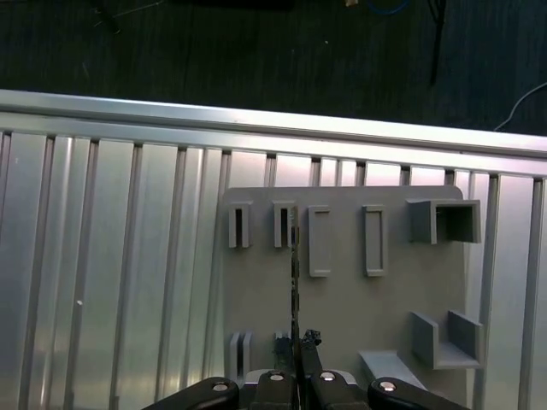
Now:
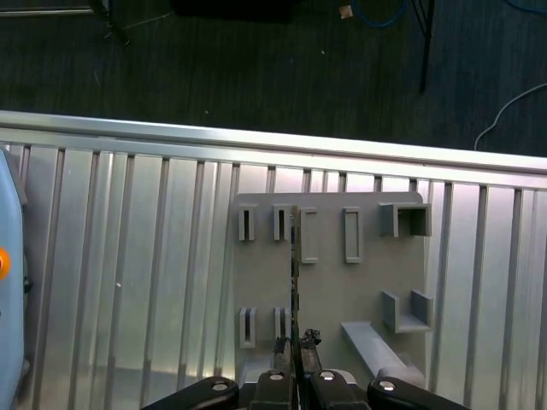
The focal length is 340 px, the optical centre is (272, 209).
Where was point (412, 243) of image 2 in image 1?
[450, 252]
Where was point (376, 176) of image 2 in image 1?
[403, 166]
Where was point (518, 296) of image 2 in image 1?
out of view
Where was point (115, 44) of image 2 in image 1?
[105, 33]
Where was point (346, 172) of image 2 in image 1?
[365, 161]
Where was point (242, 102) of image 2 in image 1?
[240, 95]
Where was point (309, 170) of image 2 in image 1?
[319, 158]
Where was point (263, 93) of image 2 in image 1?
[263, 85]
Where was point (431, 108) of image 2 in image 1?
[442, 101]
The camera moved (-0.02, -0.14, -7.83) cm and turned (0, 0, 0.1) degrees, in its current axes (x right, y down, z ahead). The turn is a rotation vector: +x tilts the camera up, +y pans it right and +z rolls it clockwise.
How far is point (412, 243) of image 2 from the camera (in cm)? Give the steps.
Same point in image 1: (450, 252)
Lens distortion: small
Without the rotation = (450, 252) rotated by (0, 0, -0.1) degrees = (450, 252)
Disparity in x = 450 − 412 = 38 px
Pixels from centre = 450 − 272 = 178 px
Depth = (focal length × move right − pixels from centre × move ahead) / disparity = (340 × (-0.02) − 178 × (-7.83)) / 38 = (-6.8 − (-1393.74)) / 38 = 1386.94 / 38 = 36.5 cm
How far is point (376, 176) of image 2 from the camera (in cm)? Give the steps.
Same point in image 1: (403, 166)
Lens distortion: small
Without the rotation = (403, 166) rotated by (0, 0, -0.1) degrees = (403, 166)
Disparity in x = 403 − 376 = 27 px
Pixels from centre = 403 − 272 = 131 px
Depth = (focal length × move right − pixels from centre × move ahead) / disparity = (340 × (-0.02) − 131 × (-7.83)) / 27 = (-6.8 − (-1025.73)) / 27 = 1018.93 / 27 = 37.7 cm
